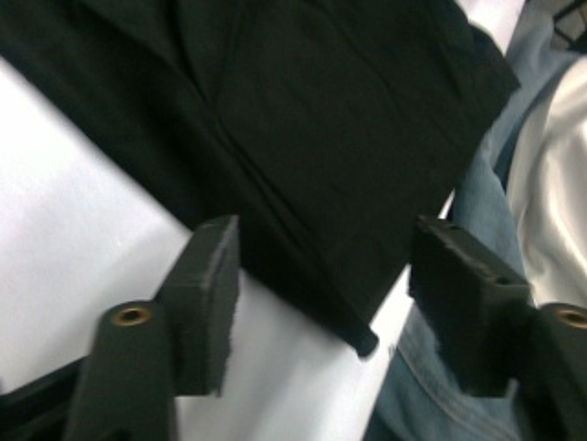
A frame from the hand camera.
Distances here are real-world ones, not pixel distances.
What's the as-the-crow-flies distance from the spot at (28, 52) to the spot at (213, 359)?

The direct distance between the spot at (28, 52) and the spot at (213, 359) works out to 12.4 centimetres.

Work out how far the spot at (292, 351) is from the camera's viewpoint.

From where the picture was taken, the spot at (292, 351) is about 13.4 centimetres away.

I'd like the distance from the camera to the spot at (202, 247).

Relative to the camera, the spot at (202, 247) sits at a depth of 8.4 centimetres.

